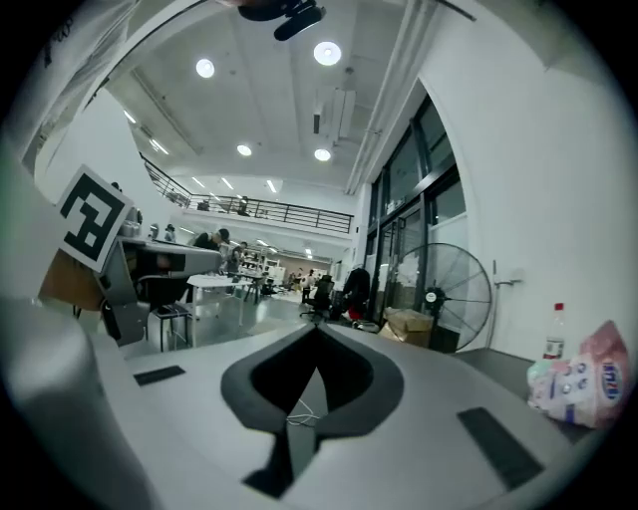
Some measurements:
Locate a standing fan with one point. 439,294
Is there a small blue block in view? no
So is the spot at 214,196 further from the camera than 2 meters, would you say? yes
